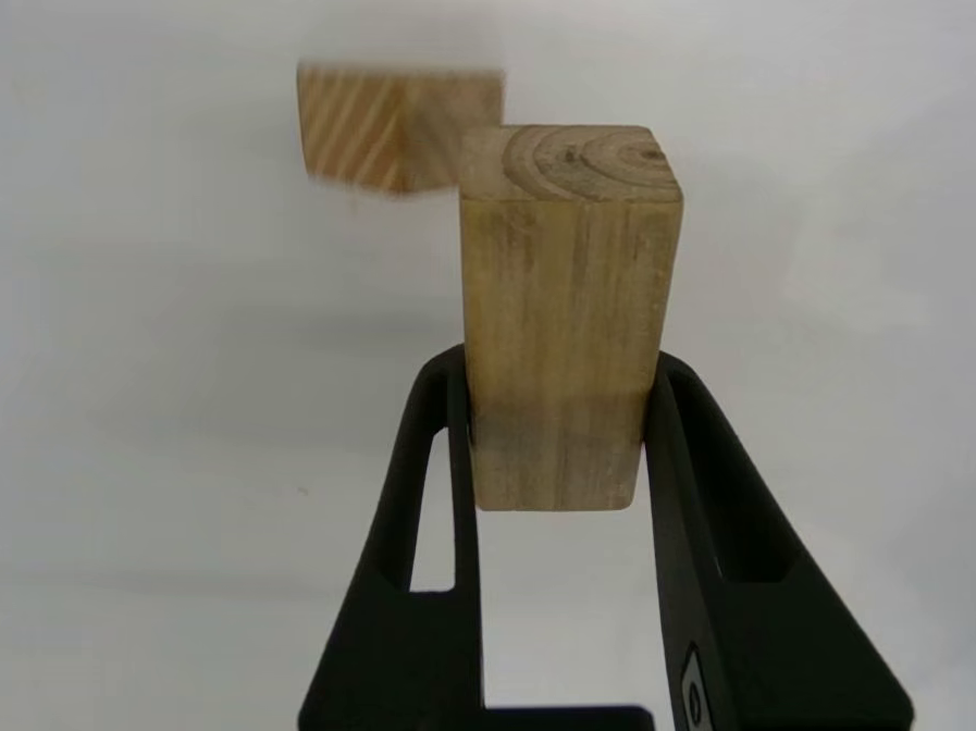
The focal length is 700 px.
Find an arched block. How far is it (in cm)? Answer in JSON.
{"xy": [568, 317], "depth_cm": 10.4}
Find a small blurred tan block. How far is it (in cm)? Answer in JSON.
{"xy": [380, 125], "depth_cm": 15.3}
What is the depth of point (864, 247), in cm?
19.8
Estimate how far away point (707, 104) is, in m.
0.175
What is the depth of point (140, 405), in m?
0.197
